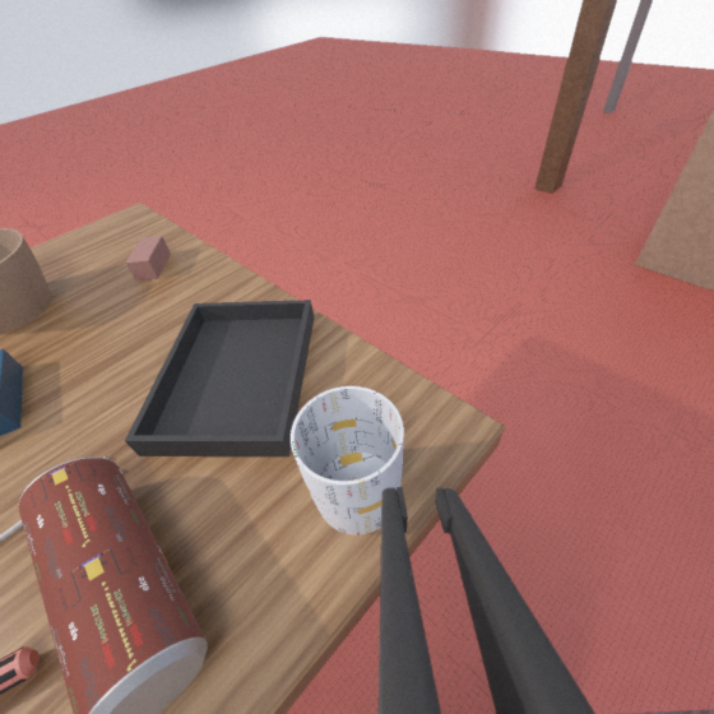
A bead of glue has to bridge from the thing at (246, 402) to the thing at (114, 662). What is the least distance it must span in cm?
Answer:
2.0
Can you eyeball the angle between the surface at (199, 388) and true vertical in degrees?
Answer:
90
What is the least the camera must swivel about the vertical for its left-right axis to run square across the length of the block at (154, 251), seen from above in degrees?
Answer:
3
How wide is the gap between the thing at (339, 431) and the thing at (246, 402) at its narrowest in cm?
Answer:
2.8
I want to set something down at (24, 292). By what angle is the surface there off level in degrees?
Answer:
78
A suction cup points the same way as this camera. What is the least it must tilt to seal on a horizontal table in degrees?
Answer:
43
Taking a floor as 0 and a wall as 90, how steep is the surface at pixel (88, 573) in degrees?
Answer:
6
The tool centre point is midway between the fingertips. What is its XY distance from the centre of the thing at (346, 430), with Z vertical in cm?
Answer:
6.1
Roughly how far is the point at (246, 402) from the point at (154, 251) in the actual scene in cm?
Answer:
24.4
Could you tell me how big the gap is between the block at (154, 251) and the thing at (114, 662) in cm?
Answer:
25.1
